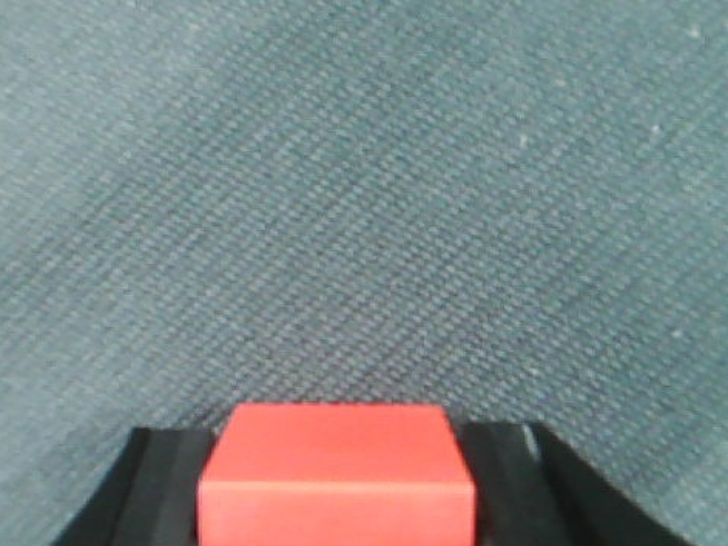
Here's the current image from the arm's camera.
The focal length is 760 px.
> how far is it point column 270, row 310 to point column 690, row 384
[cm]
approximately 6.8 cm
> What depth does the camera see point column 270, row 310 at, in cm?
approximately 12.4 cm
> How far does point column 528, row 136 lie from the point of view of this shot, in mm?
approximately 123 mm
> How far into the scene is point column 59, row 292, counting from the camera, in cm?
approximately 12.5 cm
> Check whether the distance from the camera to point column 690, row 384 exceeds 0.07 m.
yes
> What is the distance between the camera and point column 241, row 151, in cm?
approximately 12.4 cm
